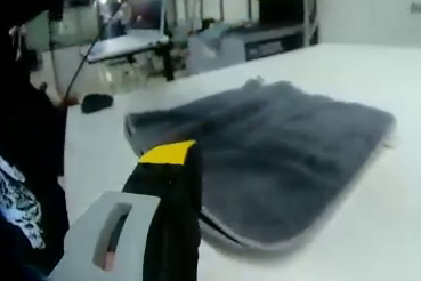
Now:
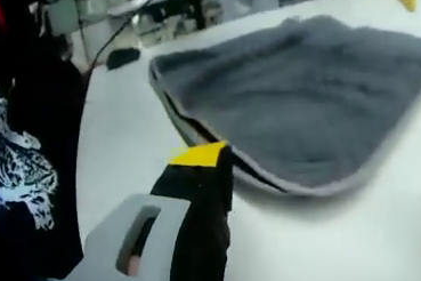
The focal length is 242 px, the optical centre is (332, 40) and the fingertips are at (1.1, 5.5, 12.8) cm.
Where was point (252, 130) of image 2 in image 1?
[216, 192]
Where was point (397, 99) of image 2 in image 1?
[341, 172]
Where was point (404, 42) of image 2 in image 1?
[354, 112]
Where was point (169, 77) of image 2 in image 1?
[143, 133]
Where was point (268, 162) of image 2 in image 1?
[229, 222]
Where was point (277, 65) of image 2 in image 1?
[240, 133]
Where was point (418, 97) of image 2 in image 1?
[358, 172]
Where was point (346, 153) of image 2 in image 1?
[294, 219]
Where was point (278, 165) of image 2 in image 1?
[237, 225]
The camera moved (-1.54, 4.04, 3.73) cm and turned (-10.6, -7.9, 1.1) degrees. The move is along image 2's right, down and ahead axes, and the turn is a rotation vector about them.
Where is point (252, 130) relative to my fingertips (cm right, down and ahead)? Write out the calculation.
Match in image 1: (216, 192)
Lens distortion: too large to triangulate
Estimated depth ~ 17.5 cm
Right of the camera ~ -6.3 cm
Down from the camera ~ 7.2 cm
Offset = (right, down, depth) - fingertips = (-6.3, 7.2, 17.5) - (1.1, 5.5, 12.8) = (-7.4, 1.7, 4.7) cm
If I closed now, would that point be between the fingertips? no
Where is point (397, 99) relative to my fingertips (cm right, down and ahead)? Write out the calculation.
Match in image 1: (341, 172)
Lens distortion: too large to triangulate
Estimated depth ~ 21.3 cm
Right of the camera ~ 6.0 cm
Down from the camera ~ 5.5 cm
Offset = (right, down, depth) - fingertips = (6.0, 5.5, 21.3) - (1.1, 5.5, 12.8) = (4.9, 0.0, 8.5) cm
If I closed now, would that point be between the fingertips? no
